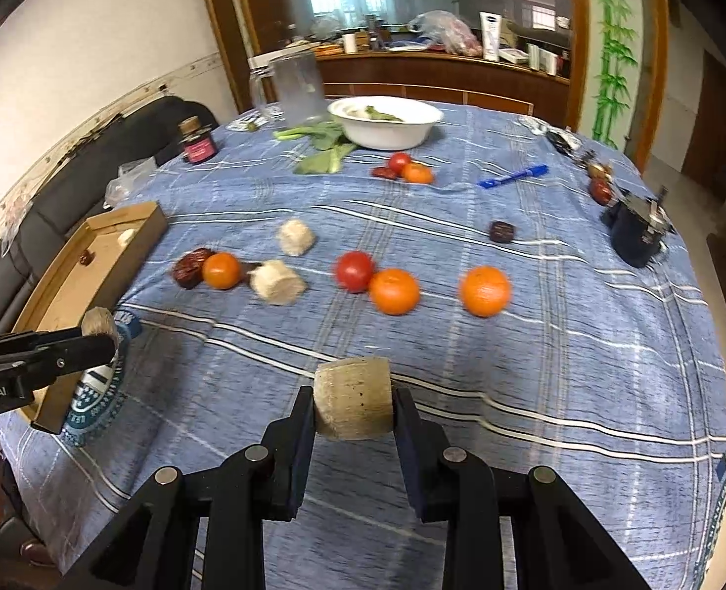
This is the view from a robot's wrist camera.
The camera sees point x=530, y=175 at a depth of 321 millimetres.
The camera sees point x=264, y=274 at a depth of 213 millimetres.
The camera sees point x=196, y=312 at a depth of 232 millimetres.
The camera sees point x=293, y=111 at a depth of 433 millimetres.
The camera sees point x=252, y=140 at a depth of 482 millimetres.
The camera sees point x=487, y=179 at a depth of 316 millimetres.
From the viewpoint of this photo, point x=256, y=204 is 328 millimetres away.
